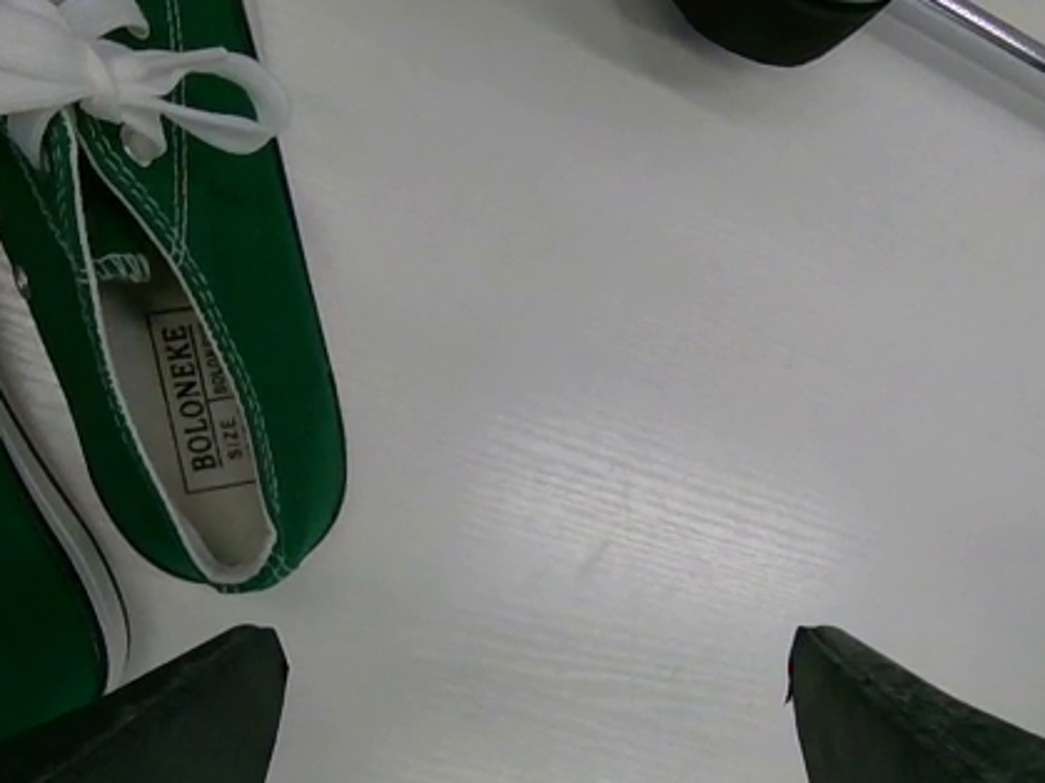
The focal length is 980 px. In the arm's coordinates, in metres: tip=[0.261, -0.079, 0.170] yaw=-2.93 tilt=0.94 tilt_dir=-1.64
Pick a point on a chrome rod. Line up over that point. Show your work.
Chrome rod: pixel (941, 1)
Going straight down, the gripper lands at: (369, 589)
Error right in the image ≈ 0.197 m
Error up in the image ≈ 0.203 m
Image right, in the arm's axes = (cos(yaw), sin(yaw)) = (cos(-2.93), sin(-2.93)) = (-0.978, -0.210)
Image up, in the arm's axes = (-sin(yaw), cos(yaw)) = (0.210, -0.978)
Move = error right · image right + error up · image up = 0.197 · (-0.978, -0.210) + 0.203 · (0.210, -0.978) = (-0.150, -0.240) m
Goal = tip + move = (0.261, -0.079) + (-0.150, -0.240) = (0.111, -0.319) m
Length of the move = √((-0.150)² + (-0.240)²) = 0.283 m
Already lined up (within 0.02 m)? 0.283 ≥ 0.02, so no
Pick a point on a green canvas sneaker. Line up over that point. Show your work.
Green canvas sneaker: pixel (120, 155)
Going straight down, the gripper lands at: (369, 589)
Error right in the image ≈ -0.064 m
Error up in the image ≈ 0.101 m
Image right, in the arm's axes = (cos(yaw), sin(yaw)) = (cos(-2.93), sin(-2.93)) = (-0.978, -0.210)
Image up, in the arm's axes = (-sin(yaw), cos(yaw)) = (0.210, -0.978)
Move = error right · image right + error up · image up = -0.064 · (-0.978, -0.210) + 0.101 · (0.210, -0.978) = (0.084, -0.085) m
Goal = tip + move = (0.261, -0.079) + (0.084, -0.085) = (0.345, -0.164) m
Length of the move = √(0.084² + (-0.085)²) = 0.120 m
Already lined up (within 0.02 m)? 0.120 ≥ 0.02, so no
